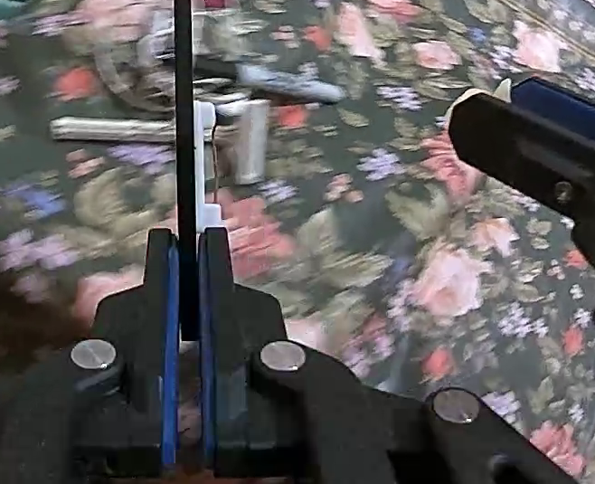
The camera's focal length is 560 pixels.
Find the depth of the point at [352, 196].
1. 451 millimetres
2. 296 millimetres
Answer:
2
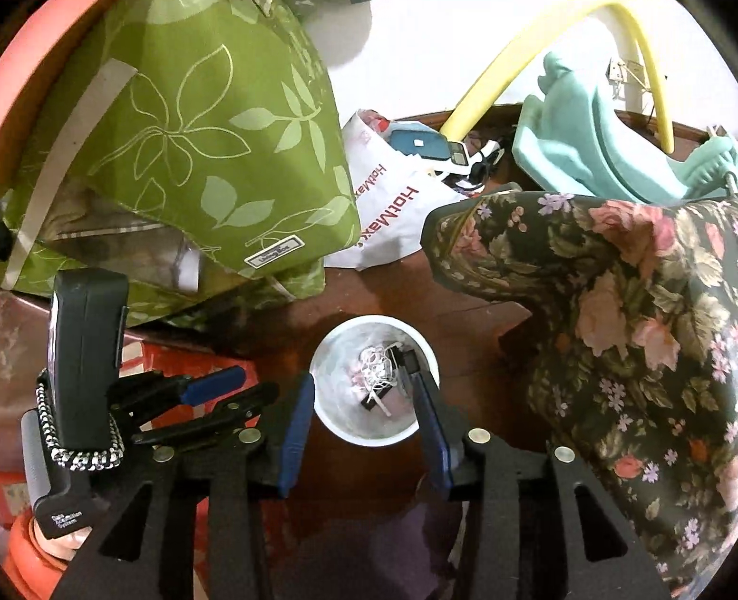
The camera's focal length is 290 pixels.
Find the depth of the point at [324, 323].
1. 642 millimetres
2. 146 millimetres
3. 1347 millimetres
4. 306 millimetres
Answer:
1
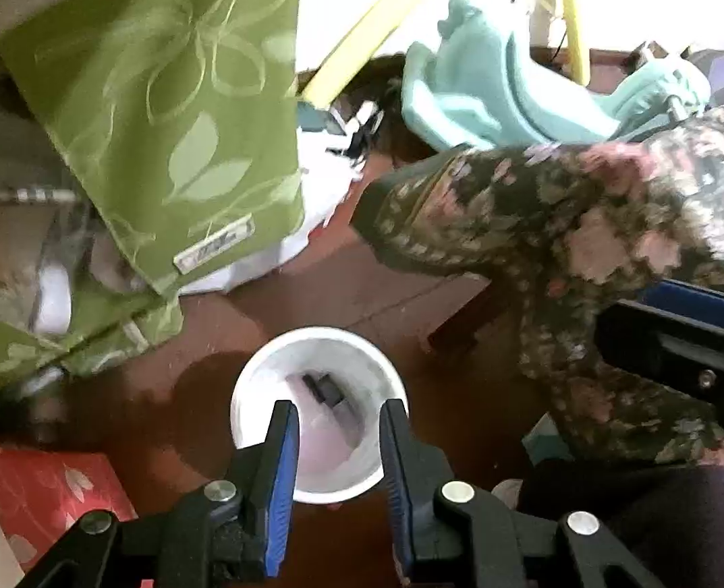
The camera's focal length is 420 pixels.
Find the depth of the point at [177, 231].
1. 490 millimetres
2. 2227 millimetres
3. 230 millimetres
4. 1044 millimetres
Answer:
3
